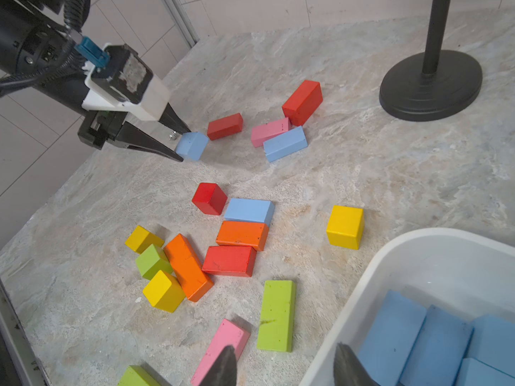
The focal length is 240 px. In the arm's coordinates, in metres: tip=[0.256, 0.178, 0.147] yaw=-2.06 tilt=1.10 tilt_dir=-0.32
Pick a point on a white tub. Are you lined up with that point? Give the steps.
White tub: pixel (433, 236)
Spot straight below the gripper: (322, 371)
Offset right in the picture ≈ 0.087 m
Offset up in the picture ≈ 0.076 m
Picture right, in the arm's axes = (cos(yaw), sin(yaw)) = (cos(-2.06), sin(-2.06)) = (-0.470, -0.883)
Picture up, in the arm's axes = (-sin(yaw), cos(yaw)) = (0.883, -0.470)
Move = offset right * picture right + offset up * picture up = 0.087 * (-0.470, -0.883) + 0.076 * (0.883, -0.470) = (0.026, -0.113) m
New position = tip + move = (0.256, 0.178) + (0.026, -0.113) = (0.282, 0.065) m
Length of the move = sqrt(0.026^2 + (-0.113)^2) = 0.116 m
Lined up (within 0.02 m)? 0.116 >= 0.02, so no
